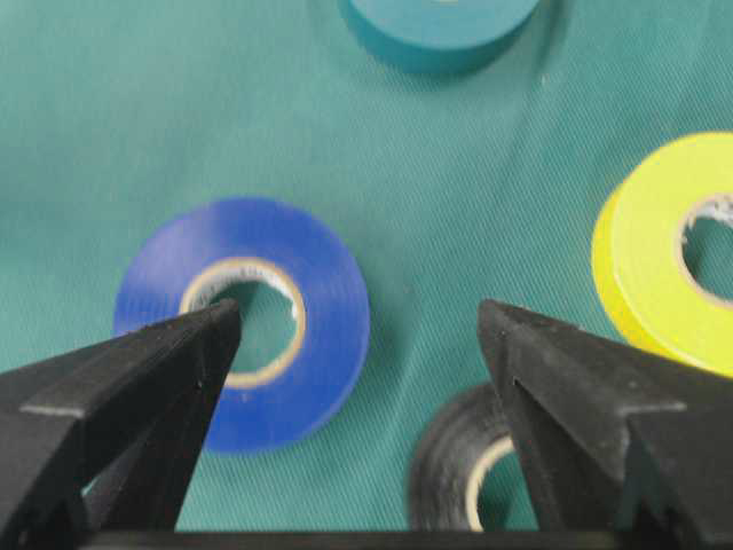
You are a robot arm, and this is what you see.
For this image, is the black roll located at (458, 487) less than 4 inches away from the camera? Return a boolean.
false
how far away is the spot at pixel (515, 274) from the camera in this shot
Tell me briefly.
The spot at pixel (515, 274) sits 9.2 inches from the camera.
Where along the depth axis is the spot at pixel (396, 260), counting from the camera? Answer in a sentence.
From the look of it, the spot at pixel (396, 260) is 9.2 inches from the camera.
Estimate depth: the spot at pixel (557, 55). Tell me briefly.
The depth of the spot at pixel (557, 55) is 9.8 inches.
